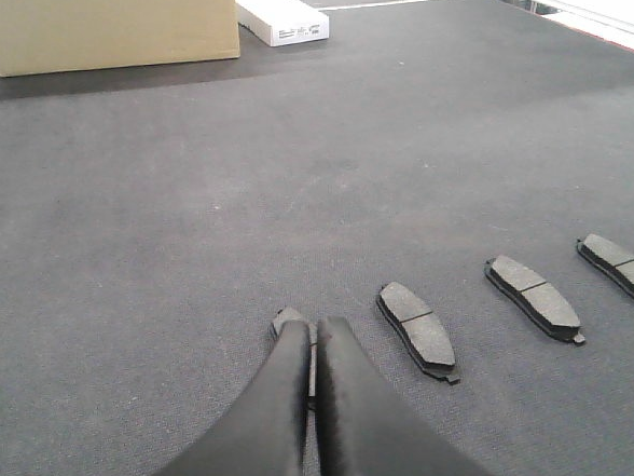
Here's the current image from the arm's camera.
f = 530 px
### Depth estimate for the spot at column 106, row 389, please.
16.3 inches

### I'd like to know which is nearer the camera: the spot at column 69, row 252 or the spot at column 205, row 96.
The spot at column 69, row 252

### Work out how far the spot at column 328, row 145 is from the camera's viewpoint.
29.2 inches

### Where along the depth axis is the spot at column 401, row 264, counting from the camera?
20.8 inches

### Please compute the straight-line distance between the spot at column 69, row 252 and the spot at column 106, row 389.
7.7 inches

### What is the direct line distance between the spot at column 305, row 63 and the spot at column 401, row 264?
24.7 inches

### how far away is the spot at column 42, row 86 from the camera in this shot
37.0 inches

